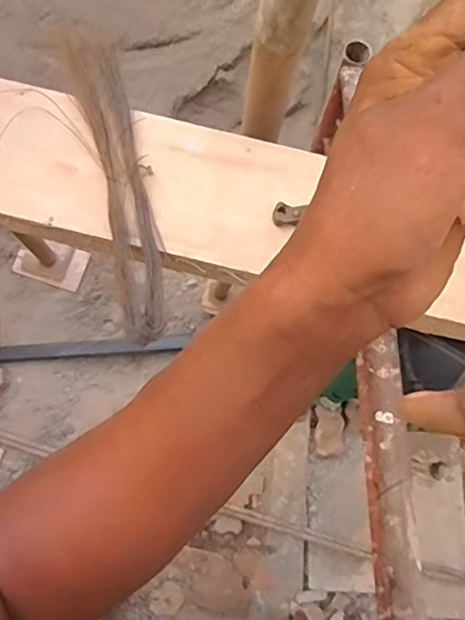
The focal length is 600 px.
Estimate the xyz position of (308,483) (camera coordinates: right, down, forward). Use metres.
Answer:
(0.326, 0.738, 2.602)

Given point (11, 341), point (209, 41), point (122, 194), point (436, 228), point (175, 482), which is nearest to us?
point (436, 228)

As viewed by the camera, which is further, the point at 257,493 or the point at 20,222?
the point at 257,493

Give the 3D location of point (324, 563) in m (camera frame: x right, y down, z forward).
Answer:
(0.382, 1.051, 2.551)

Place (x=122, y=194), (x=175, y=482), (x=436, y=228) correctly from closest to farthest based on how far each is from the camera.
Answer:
1. (x=436, y=228)
2. (x=175, y=482)
3. (x=122, y=194)

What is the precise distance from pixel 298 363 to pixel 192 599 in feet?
8.090

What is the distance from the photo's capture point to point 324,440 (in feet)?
8.647

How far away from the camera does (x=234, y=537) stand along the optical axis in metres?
2.529

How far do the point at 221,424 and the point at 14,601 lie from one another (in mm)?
144

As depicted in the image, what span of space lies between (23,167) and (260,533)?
84.16 inches

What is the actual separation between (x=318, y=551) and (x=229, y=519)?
0.400m

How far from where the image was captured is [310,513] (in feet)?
8.482

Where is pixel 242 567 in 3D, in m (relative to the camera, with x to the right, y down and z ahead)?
(0.037, 1.045, 2.484)

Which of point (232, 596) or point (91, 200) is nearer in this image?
point (91, 200)

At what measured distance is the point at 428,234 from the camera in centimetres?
20.3

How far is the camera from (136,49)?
238.6 centimetres

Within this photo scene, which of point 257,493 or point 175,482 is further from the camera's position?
point 257,493

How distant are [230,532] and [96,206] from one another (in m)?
2.072

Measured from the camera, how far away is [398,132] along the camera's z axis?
197 millimetres

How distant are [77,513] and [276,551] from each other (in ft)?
8.001

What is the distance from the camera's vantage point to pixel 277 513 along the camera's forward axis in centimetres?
256.8

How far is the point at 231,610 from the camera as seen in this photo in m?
2.355

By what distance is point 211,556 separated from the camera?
2.496 m
